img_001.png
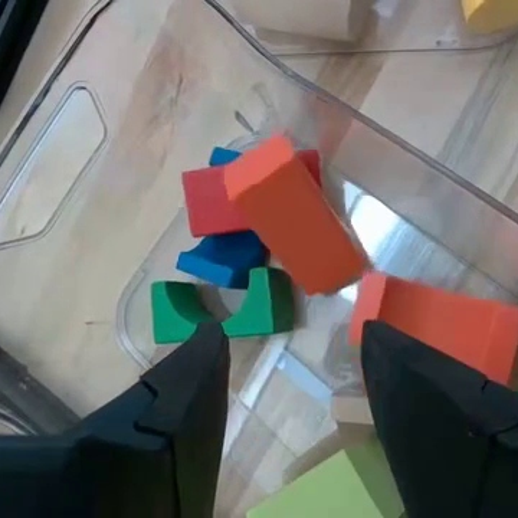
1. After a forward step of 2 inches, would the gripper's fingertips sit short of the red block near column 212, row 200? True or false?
True
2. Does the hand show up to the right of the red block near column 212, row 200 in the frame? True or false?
True
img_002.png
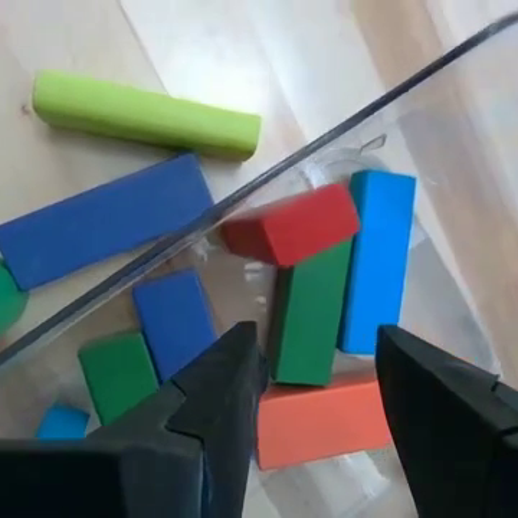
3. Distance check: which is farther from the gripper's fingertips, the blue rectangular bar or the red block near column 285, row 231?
The blue rectangular bar
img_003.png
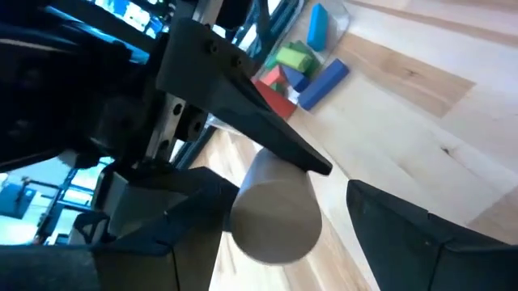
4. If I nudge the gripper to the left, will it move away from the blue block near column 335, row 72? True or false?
True
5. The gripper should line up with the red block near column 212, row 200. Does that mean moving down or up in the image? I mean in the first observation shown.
Up
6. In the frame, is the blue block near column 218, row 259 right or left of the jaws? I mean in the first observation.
Left
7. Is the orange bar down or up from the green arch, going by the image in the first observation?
Up
